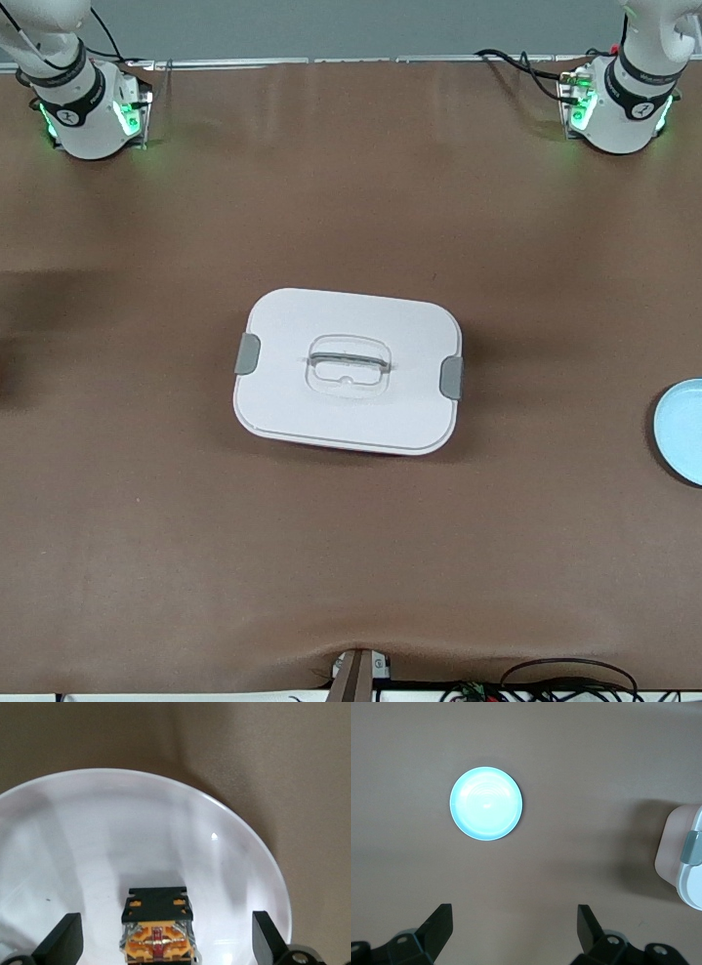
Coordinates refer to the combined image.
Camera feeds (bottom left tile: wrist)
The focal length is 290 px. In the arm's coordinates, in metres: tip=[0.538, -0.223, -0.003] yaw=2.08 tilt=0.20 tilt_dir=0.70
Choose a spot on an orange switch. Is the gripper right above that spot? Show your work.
Orange switch: pixel (156, 930)
Where the gripper would land: (167, 917)
Offset right in the picture ≈ -0.004 m
Offset up in the picture ≈ 0.015 m, ignoring height (the point only appears below the landing spot because of the viewpoint)
Picture right, in the arm's axes = (cos(yaw), sin(yaw)) = (cos(2.08), sin(2.08)) = (-0.487, 0.873)
Picture up, in the arm's axes = (-sin(yaw), cos(yaw)) = (-0.873, -0.487)
Move = offset right × picture right + offset up × picture up = -0.004 × (-0.487, 0.873) + 0.015 × (-0.873, -0.487) = (-0.011, -0.011) m
Target = tip + move = (0.538, -0.223) + (-0.011, -0.011) = (0.527, -0.234) m
Length of the move = √((-0.011)² + (-0.011)²) = 0.016 m
Lined up (within 0.02 m)? 0.016 < 0.02, so yes
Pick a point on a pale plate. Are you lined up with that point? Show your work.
Pale plate: pixel (94, 825)
Where the gripper would land: (167, 917)
Offset right in the picture ≈ -0.034 m
Offset up in the picture ≈ 0.057 m
Picture right, in the arm's axes = (cos(yaw), sin(yaw)) = (cos(2.08), sin(2.08)) = (-0.487, 0.873)
Picture up, in the arm's axes = (-sin(yaw), cos(yaw)) = (-0.873, -0.487)
Move = offset right × picture right + offset up × picture up = -0.034 × (-0.487, 0.873) + 0.057 × (-0.873, -0.487) = (-0.033, -0.057) m
Target = tip + move = (0.538, -0.223) + (-0.033, -0.057) = (0.505, -0.280) m
Length of the move = √((-0.033)² + (-0.057)²) = 0.066 m
Lined up (within 0.02 m)? 0.066 ≥ 0.02, so no
